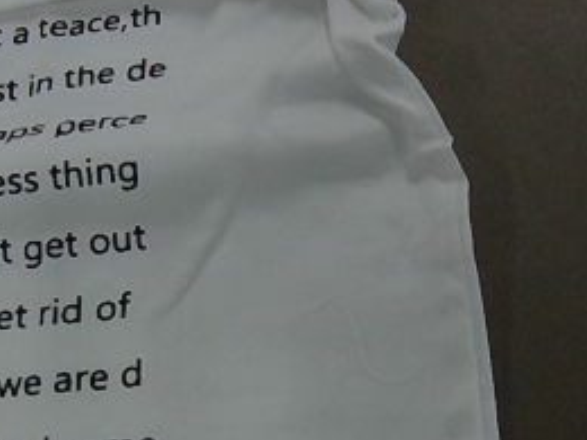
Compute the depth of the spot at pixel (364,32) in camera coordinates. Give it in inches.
13.2 inches
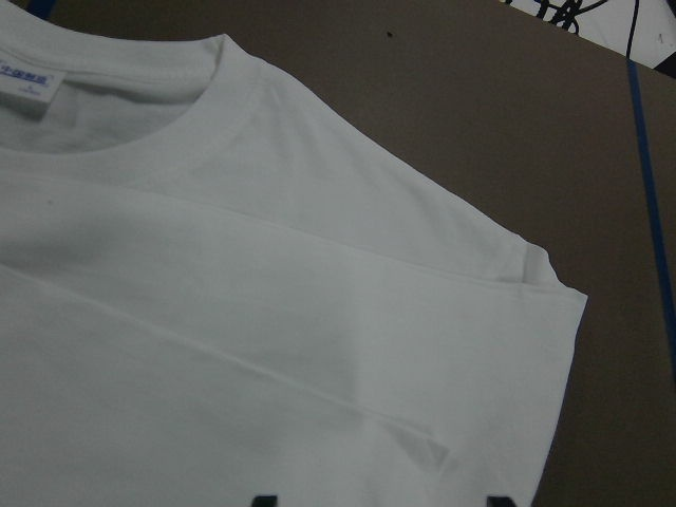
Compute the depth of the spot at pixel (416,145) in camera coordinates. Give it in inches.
11.6 inches
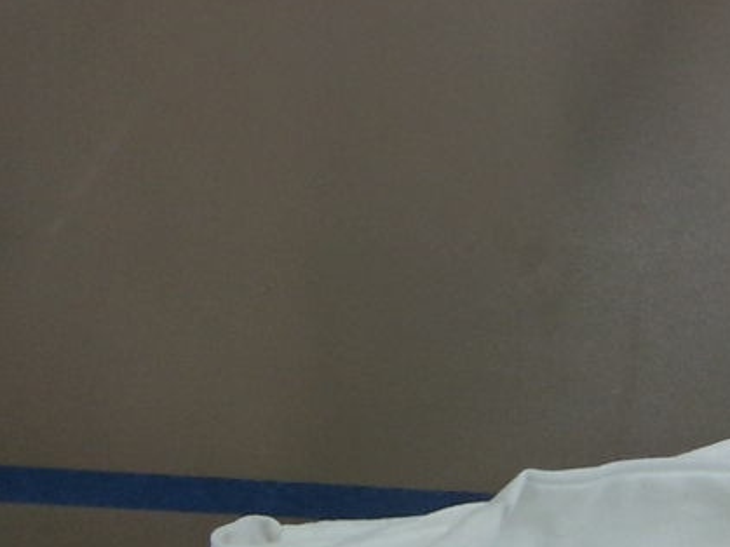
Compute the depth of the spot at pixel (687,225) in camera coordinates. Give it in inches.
11.2 inches
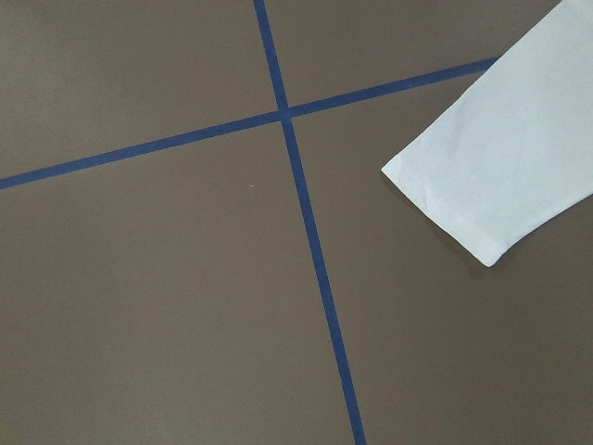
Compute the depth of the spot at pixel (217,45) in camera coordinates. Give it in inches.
16.3 inches
